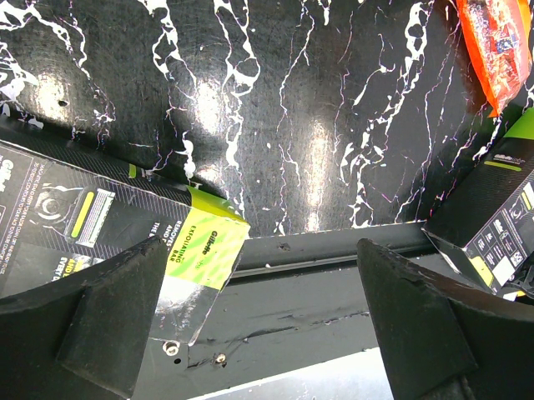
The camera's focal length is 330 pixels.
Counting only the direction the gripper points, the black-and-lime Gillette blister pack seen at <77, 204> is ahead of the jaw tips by 1.2in.
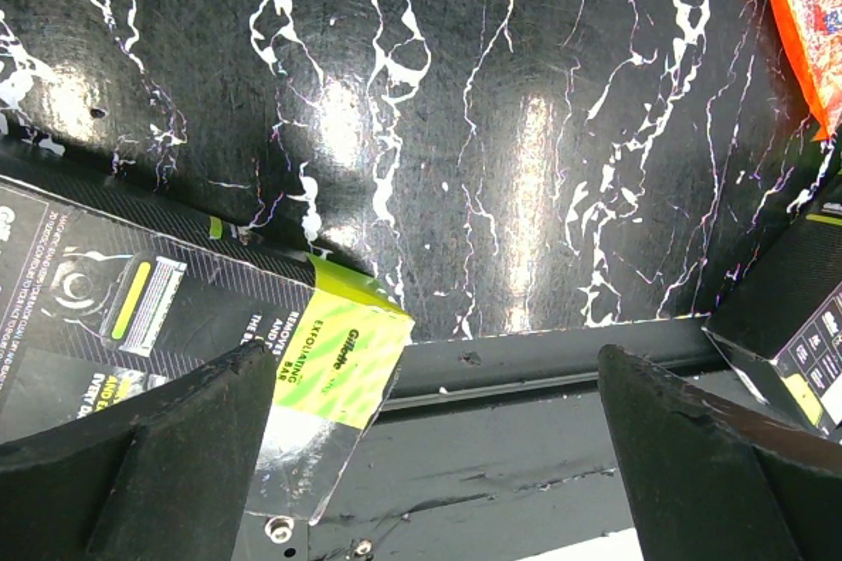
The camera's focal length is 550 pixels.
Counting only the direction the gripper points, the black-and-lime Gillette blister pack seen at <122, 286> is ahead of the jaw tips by 1.2in.
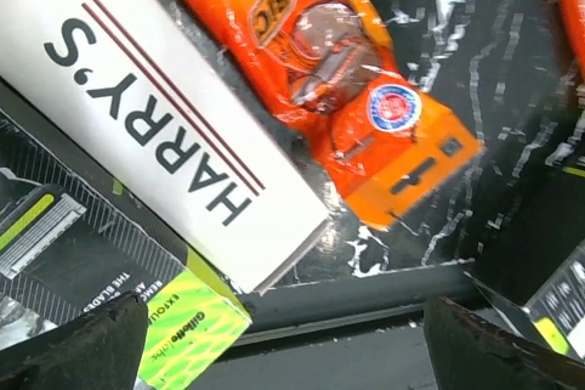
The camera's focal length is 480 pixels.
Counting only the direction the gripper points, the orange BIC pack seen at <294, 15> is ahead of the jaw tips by 5.0in.
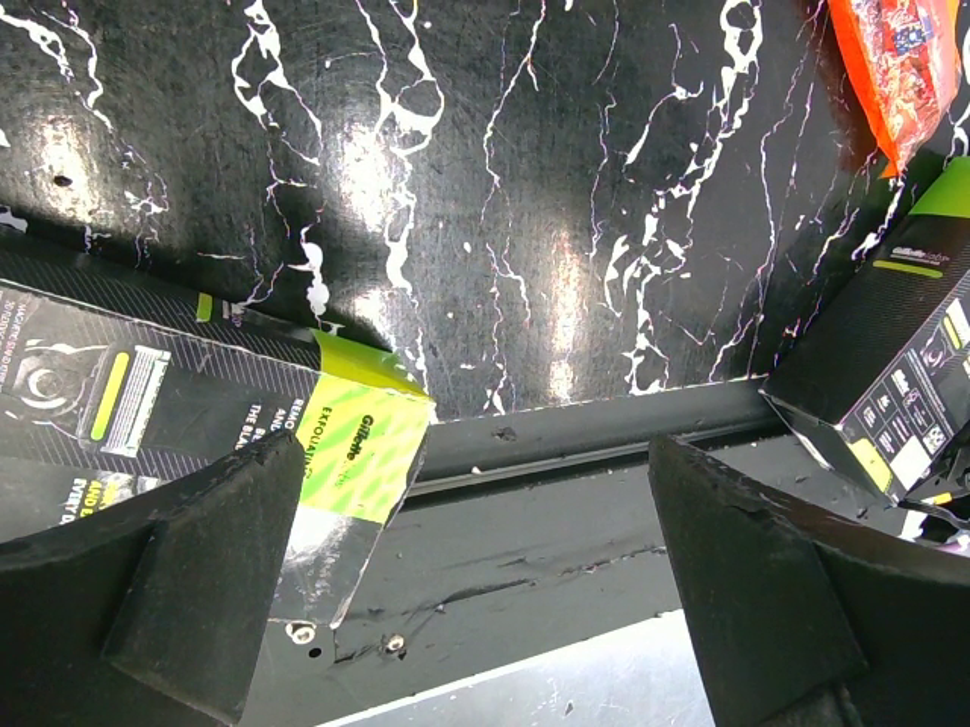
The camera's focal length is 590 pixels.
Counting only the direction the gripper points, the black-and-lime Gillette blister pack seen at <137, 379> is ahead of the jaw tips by 1.0in.
